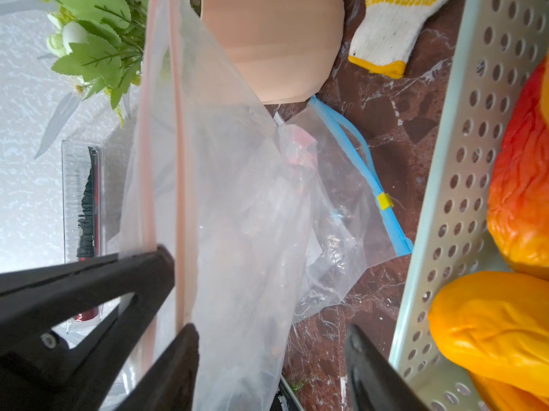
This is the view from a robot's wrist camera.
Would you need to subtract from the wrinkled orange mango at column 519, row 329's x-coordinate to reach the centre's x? yes
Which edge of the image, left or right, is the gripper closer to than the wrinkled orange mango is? left
